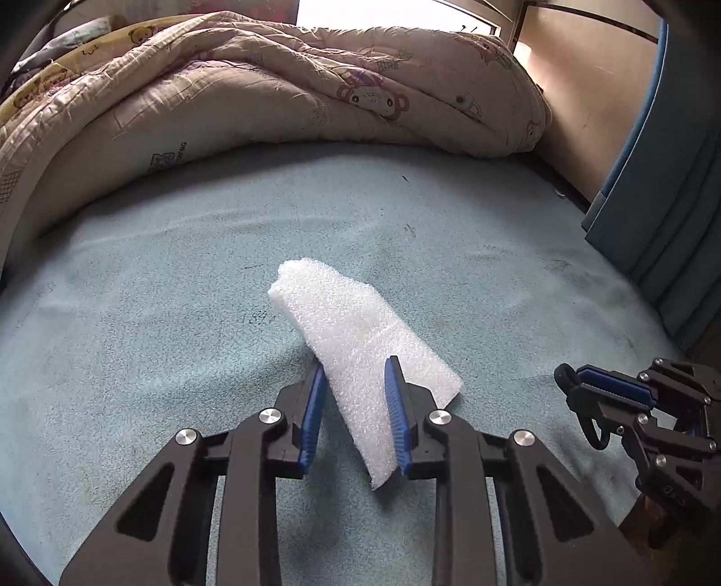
From where the picture was taken, the pale blue bed sheet at (180, 280) is about 6.3 in away.
The range from the camera to the surface at (323, 464) is 4.2 in.
From where the picture was taken, the surface at (508, 161) is about 20.2 in away.
Weighing the surface at (296, 406) against the surface at (530, 90) for camera distance, the nearer is the surface at (296, 406).
In this photo, of the surface at (137, 243) and the surface at (438, 433), the more distant one is the surface at (137, 243).
Seen from the camera, the surface at (376, 276) lies at a depth of 7.4 in.
